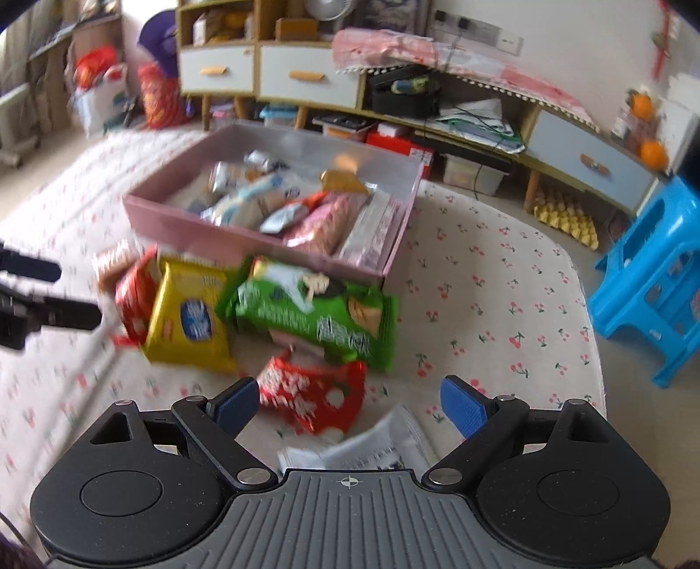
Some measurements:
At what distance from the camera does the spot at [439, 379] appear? 0.220 meters or so.
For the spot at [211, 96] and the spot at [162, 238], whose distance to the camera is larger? The spot at [211, 96] is further away.
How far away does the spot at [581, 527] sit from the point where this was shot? Roughly 0.035 meters from the viewpoint.
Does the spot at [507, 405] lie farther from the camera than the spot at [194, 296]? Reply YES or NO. NO
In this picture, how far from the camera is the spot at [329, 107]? 0.954 meters from the camera.
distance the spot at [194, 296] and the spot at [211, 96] That's roughly 1.285 meters.
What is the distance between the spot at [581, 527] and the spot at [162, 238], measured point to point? Around 0.328 meters.
